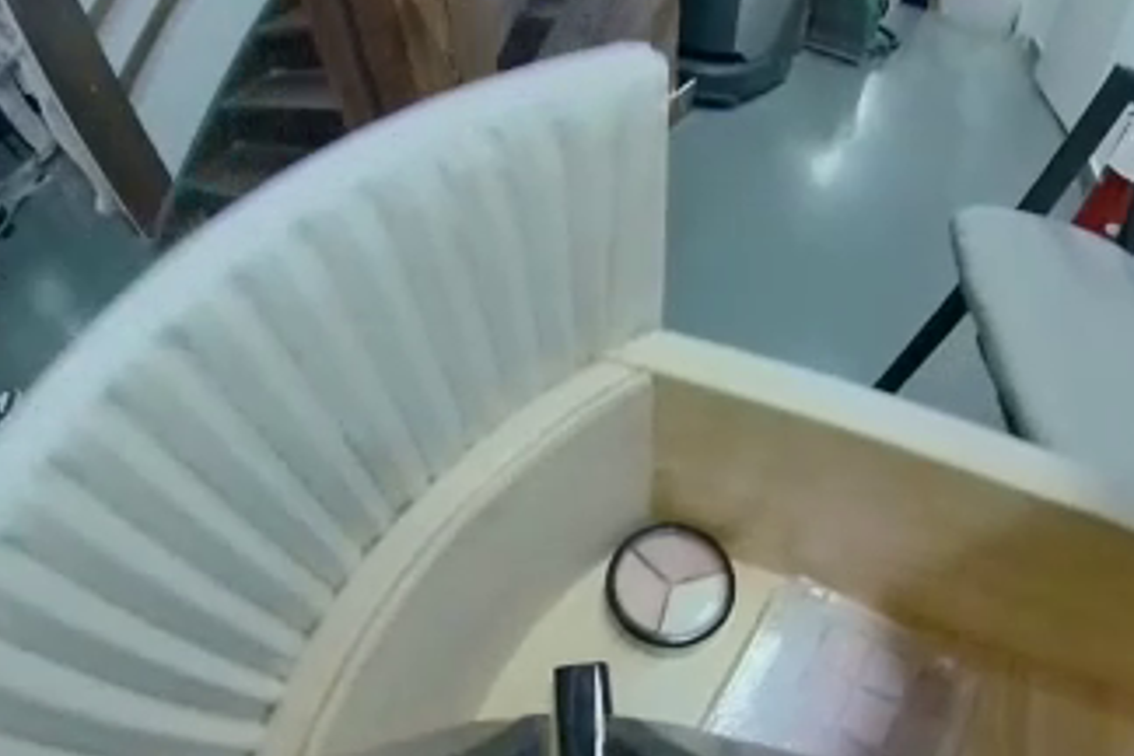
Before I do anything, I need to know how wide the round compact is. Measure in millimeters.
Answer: 50
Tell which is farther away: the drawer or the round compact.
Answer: round compact
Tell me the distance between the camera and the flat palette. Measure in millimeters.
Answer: 177
